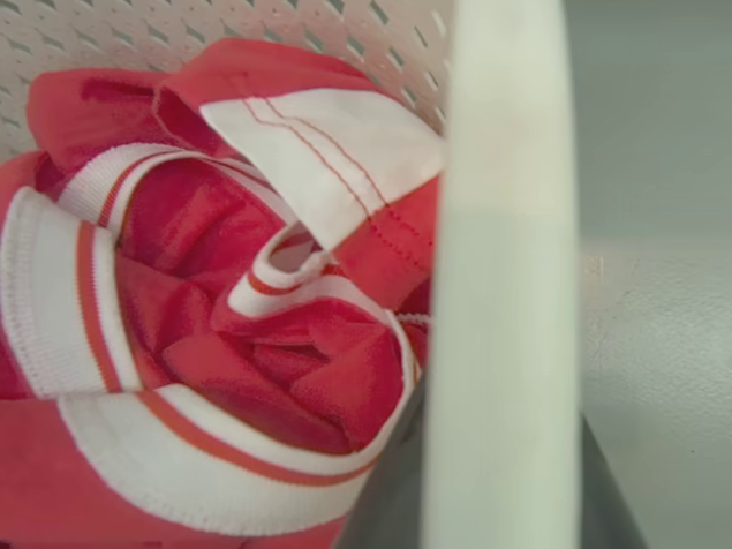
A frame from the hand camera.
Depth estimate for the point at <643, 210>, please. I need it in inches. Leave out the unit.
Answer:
8.1
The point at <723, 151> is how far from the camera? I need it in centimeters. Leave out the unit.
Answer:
19.7
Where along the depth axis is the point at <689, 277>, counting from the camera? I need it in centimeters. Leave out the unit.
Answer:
19.5
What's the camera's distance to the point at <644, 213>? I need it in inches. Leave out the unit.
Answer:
8.1
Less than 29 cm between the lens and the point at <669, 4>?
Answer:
yes
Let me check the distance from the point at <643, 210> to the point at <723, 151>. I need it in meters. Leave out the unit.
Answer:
0.037
